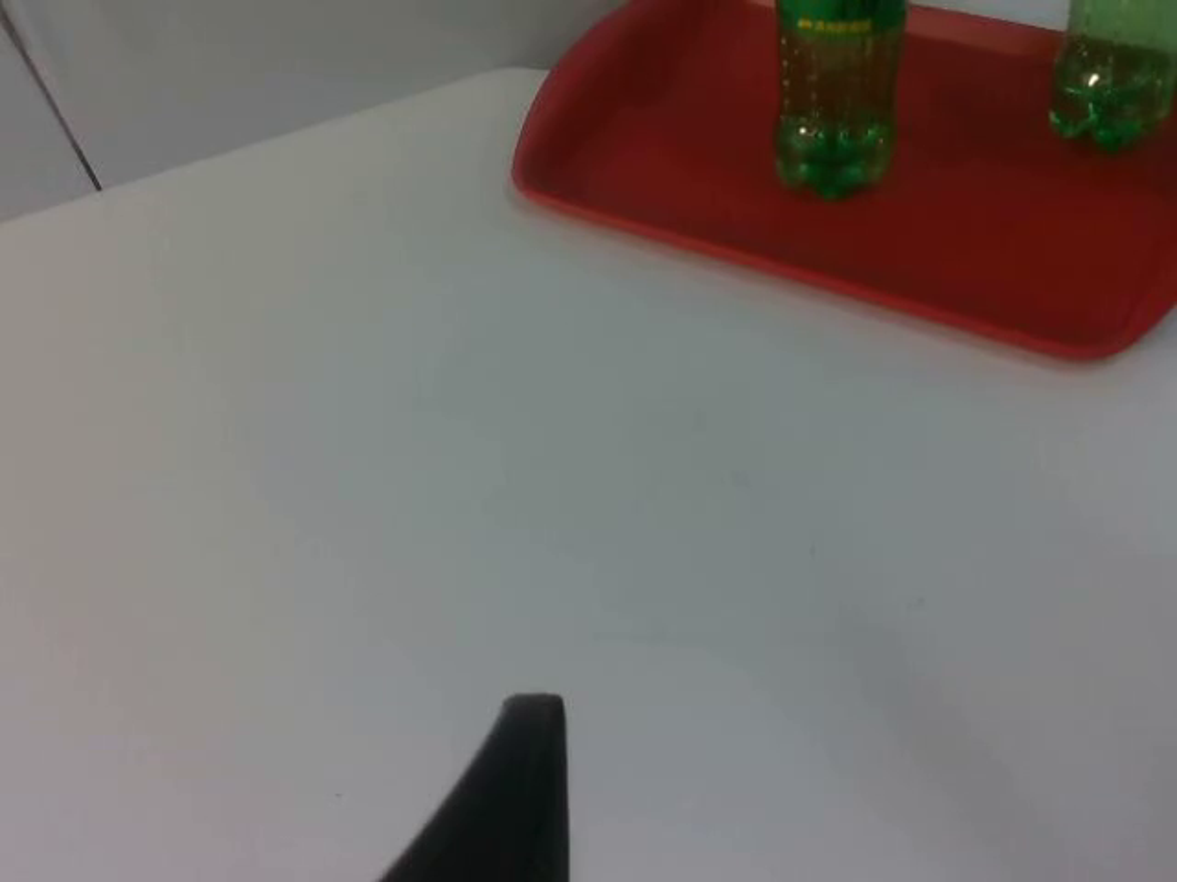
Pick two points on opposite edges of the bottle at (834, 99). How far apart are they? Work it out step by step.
Physical size ≈ 5.8 cm
Opposite edges: (780, 99), (894, 99)
Size in the image = 894 − 780 = 114 px
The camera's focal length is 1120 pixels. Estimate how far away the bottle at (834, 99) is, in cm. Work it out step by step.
Distance from the camera = focal length × physical size ÷ size in the image = 1120 × 5.8 ÷ 114 = 57.0 cm
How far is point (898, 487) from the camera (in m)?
0.49
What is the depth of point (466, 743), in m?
0.44
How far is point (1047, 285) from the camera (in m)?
0.56
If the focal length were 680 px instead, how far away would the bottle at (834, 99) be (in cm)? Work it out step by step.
Distance from the camera = focal length × physical size ÷ size in the image = 680 × 5.8 ÷ 114 = 34.6 cm
